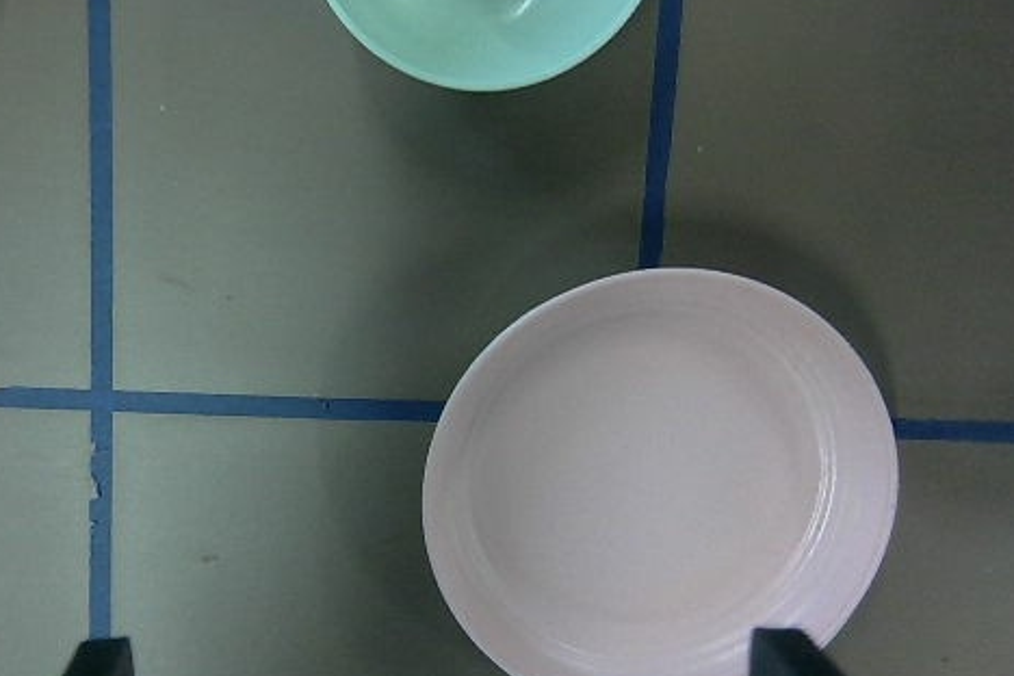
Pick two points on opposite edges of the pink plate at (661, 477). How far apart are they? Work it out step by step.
Real size ~ 20.9 cm
Opposite edges: (464, 625), (854, 355)
Apparent size = sqrt((854 - 464)**2 + (625 - 355)**2) = 474 px
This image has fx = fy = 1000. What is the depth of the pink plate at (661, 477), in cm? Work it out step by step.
Distance = focal length * real size / apparent size = 1000 * 20.9 / 474 = 44.1 cm
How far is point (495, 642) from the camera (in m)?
0.450
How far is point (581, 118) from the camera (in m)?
0.447
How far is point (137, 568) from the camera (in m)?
0.475
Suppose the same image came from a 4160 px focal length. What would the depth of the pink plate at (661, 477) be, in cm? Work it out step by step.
Distance = focal length * real size / apparent size = 4160 * 20.9 / 474 = 183.4 cm
